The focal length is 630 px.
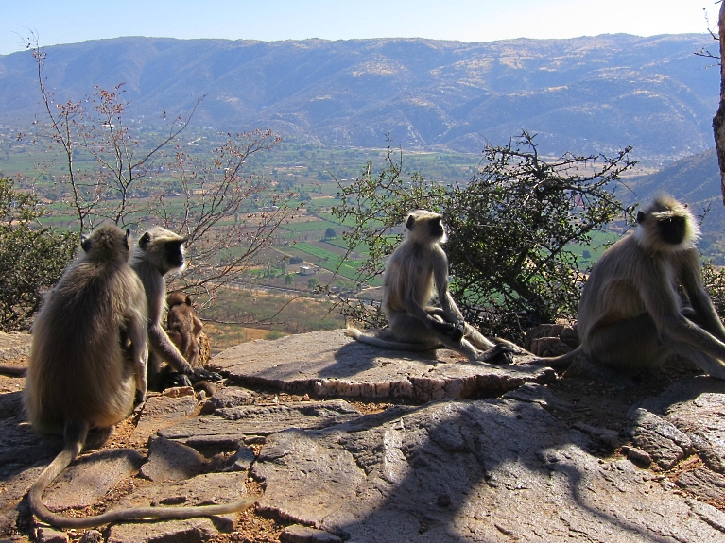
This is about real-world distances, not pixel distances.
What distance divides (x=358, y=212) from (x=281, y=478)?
531 cm

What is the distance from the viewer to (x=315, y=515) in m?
2.64

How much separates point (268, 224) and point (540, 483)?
23.2 feet

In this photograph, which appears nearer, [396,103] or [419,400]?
[419,400]

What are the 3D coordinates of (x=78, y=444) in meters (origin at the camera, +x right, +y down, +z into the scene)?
(-1.52, 0.93, 3.36)

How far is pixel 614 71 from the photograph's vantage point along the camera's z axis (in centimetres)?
6064

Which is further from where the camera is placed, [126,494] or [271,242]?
[271,242]

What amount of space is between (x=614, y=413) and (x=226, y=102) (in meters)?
63.6

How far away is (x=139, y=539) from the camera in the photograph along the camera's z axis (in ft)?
8.18

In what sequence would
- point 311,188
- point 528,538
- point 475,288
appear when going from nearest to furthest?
point 528,538, point 475,288, point 311,188

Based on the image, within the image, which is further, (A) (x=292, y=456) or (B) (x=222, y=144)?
(B) (x=222, y=144)

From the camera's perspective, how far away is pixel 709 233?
678 inches

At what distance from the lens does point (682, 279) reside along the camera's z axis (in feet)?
15.4

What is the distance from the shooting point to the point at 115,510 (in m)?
2.64

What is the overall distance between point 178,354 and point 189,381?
260 mm

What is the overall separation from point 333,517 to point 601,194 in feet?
18.1

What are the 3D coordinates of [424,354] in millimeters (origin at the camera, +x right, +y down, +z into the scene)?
(560, 745, 5601)

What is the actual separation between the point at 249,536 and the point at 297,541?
0.76 ft

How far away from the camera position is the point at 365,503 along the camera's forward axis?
8.93 ft

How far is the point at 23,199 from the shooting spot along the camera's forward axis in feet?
27.1

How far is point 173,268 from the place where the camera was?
486cm

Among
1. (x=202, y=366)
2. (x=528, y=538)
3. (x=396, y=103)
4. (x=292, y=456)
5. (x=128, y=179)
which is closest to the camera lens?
(x=528, y=538)

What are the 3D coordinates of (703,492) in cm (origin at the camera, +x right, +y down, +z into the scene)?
(168, 109, 307)
